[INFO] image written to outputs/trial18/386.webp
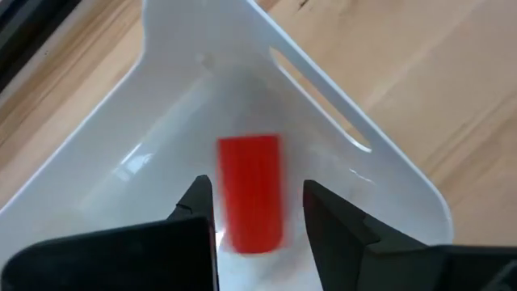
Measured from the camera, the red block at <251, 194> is 15 centimetres away.
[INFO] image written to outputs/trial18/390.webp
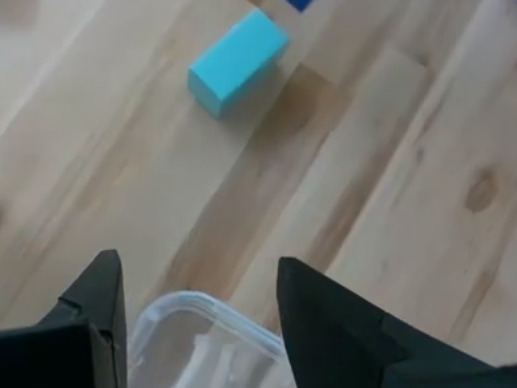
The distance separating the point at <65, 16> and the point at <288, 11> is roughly 15 centimetres.
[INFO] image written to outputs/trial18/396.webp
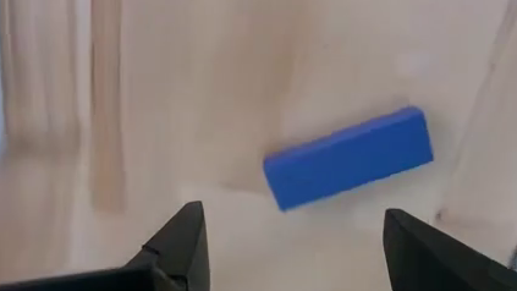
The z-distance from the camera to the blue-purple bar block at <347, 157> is 18 centimetres.
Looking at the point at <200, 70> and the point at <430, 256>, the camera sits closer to the point at <430, 256>.
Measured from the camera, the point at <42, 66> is 18 centimetres away.
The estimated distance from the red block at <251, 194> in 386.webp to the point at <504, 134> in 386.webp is 16 centimetres.
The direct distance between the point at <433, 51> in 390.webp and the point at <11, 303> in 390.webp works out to 33 centimetres.
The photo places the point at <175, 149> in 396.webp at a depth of 19 centimetres.
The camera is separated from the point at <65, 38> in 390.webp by 27 centimetres.
